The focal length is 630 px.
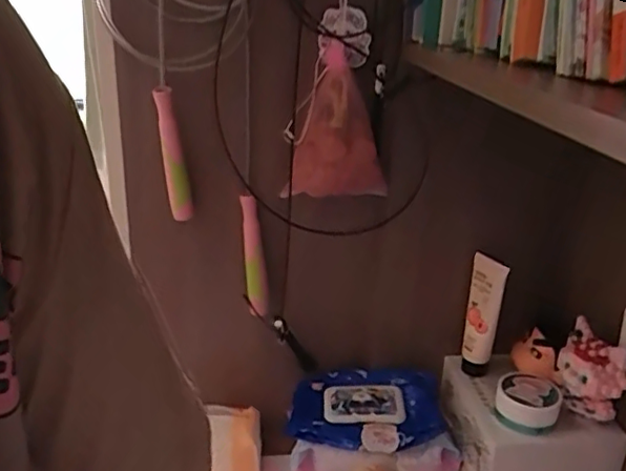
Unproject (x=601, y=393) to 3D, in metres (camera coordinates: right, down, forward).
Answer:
(0.302, 0.166, 0.662)

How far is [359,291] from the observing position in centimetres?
89.0

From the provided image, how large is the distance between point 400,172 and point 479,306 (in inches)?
7.31

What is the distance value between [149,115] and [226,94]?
0.291ft

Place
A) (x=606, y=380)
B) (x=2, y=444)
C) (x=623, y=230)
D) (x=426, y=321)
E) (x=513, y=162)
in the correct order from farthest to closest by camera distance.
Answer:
(x=426, y=321), (x=606, y=380), (x=513, y=162), (x=623, y=230), (x=2, y=444)

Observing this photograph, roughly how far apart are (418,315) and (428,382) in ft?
0.336

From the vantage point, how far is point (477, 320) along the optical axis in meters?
0.751

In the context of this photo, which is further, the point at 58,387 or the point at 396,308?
the point at 396,308

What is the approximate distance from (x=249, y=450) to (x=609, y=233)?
0.484 m

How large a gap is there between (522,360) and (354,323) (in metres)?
0.244

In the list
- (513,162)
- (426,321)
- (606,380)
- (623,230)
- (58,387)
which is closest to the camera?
(58,387)

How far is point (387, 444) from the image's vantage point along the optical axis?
2.338 feet

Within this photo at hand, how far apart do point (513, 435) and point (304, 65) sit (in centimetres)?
44.6

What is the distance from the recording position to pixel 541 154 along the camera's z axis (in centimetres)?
42.5

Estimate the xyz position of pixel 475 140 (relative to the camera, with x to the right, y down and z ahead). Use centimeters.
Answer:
(13.9, -8.1, 54.1)

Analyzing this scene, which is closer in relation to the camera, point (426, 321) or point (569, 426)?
point (569, 426)

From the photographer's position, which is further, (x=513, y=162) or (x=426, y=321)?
(x=426, y=321)

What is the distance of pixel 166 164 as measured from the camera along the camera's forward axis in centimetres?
67.7

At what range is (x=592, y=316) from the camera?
67.7 centimetres

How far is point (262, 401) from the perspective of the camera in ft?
2.607

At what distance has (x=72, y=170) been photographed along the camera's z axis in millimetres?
241

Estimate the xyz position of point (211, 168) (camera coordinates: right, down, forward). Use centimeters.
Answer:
(-11.2, -7.4, 69.6)

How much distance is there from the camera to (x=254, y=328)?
29.53 inches
